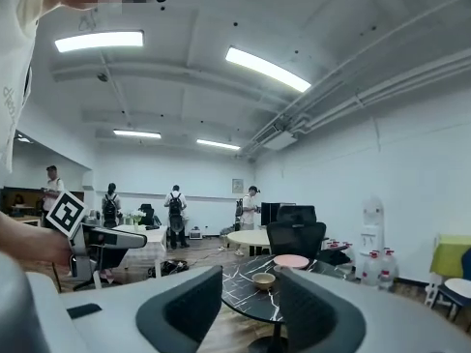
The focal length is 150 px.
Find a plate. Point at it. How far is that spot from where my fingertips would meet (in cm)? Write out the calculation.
Where the fingertips would meet: pixel (239, 267), depth ≈ 10.7 cm
Plate: pixel (290, 261), depth ≈ 99.8 cm
Forward = object depth - fingertip depth = 99.8 - 10.7 = 89.1 cm
Right of the fingertips ≈ 31.6 cm
Down from the fingertips ≈ 41.1 cm
Total distance = sqrt(forward^2 + right^2 + down^2) = sqrt(89.1^2 + 31.6^2 + 41.1^2) = 103.1 cm
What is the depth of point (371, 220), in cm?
180.4
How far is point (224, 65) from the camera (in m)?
2.001
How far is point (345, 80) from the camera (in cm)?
176.9
